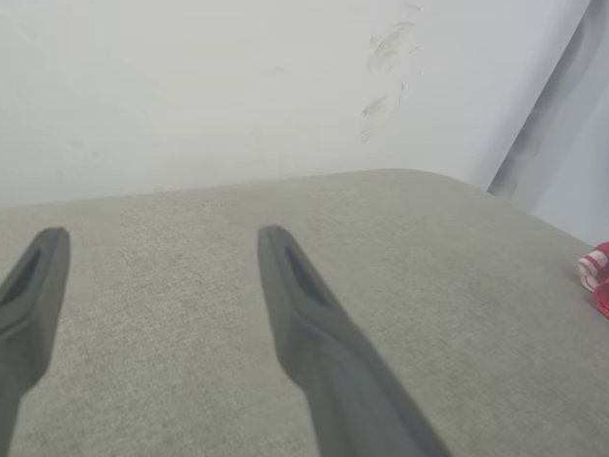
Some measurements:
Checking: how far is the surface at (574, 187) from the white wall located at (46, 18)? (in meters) 0.932 meters
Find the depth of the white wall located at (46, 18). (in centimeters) 38.1 centimeters
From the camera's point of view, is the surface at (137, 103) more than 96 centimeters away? no
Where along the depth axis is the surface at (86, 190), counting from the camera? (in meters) 0.501 meters
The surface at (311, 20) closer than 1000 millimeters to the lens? yes
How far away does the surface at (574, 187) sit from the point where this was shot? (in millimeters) 988 millimeters
